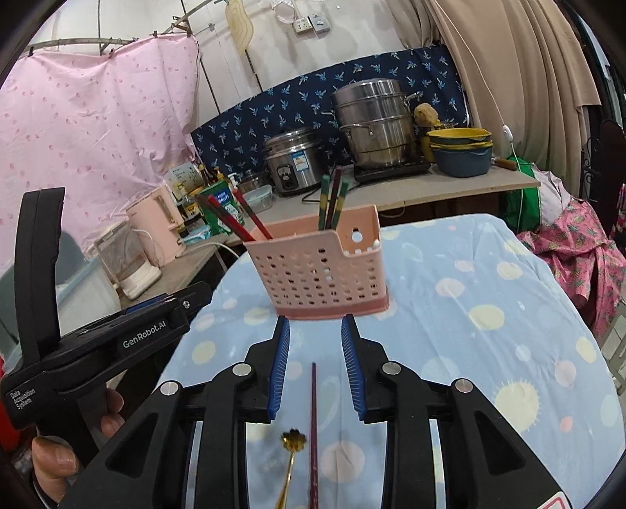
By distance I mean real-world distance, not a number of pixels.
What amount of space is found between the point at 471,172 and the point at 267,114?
3.149 feet

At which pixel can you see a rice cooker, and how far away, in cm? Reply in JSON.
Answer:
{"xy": [293, 161], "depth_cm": 88.1}

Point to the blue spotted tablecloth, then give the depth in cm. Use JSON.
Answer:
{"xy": [489, 313], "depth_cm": 26.6}

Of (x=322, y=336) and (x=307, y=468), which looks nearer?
(x=307, y=468)

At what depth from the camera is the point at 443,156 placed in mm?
641

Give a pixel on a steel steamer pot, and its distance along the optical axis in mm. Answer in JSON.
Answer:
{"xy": [375, 125], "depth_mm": 686}

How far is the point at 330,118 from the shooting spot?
39.81 inches

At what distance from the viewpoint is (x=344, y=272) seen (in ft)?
1.05

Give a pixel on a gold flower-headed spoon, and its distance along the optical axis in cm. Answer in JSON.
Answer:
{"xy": [292, 458], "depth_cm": 19.6}

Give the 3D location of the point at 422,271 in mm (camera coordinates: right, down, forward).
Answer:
(186, 14, 390)

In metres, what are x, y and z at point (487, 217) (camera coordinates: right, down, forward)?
(0.418, -0.110, 0.470)

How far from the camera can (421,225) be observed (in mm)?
521

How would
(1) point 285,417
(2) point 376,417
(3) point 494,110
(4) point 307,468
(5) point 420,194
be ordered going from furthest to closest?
(3) point 494,110 > (5) point 420,194 > (1) point 285,417 > (4) point 307,468 > (2) point 376,417

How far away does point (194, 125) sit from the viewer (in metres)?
1.14

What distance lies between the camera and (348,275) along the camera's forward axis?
1.057 feet

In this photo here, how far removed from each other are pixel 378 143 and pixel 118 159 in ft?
3.31

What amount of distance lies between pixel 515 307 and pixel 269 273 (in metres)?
0.37

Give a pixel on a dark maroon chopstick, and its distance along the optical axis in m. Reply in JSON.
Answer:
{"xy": [313, 430], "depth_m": 0.220}

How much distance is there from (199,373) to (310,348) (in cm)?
18.9

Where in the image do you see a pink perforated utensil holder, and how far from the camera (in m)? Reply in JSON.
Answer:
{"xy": [324, 269], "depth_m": 0.324}

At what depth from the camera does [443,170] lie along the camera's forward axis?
70.3 cm

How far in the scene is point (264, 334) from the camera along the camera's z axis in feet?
1.22

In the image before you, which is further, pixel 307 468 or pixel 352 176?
pixel 352 176
